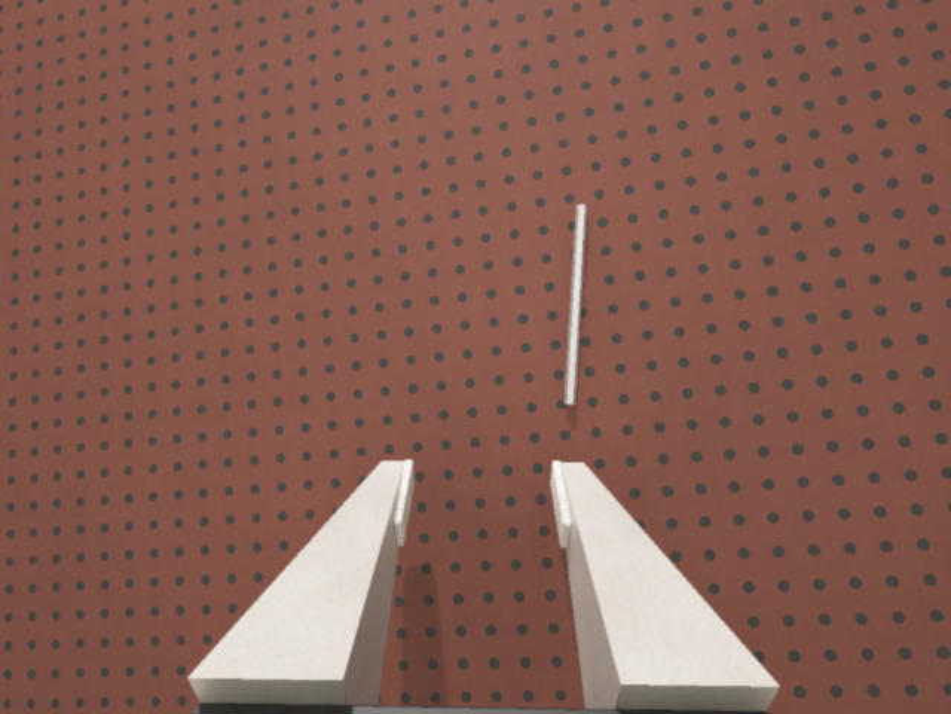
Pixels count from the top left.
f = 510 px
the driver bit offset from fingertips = right by 1.2 inches, then up by 1.6 inches, then forward by 1.3 inches
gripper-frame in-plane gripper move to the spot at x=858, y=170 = right by 4.6 inches, then up by 3.1 inches
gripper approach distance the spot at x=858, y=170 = 2.0 inches
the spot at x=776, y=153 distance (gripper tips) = 5.4 inches
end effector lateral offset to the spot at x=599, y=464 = right by 1.5 inches
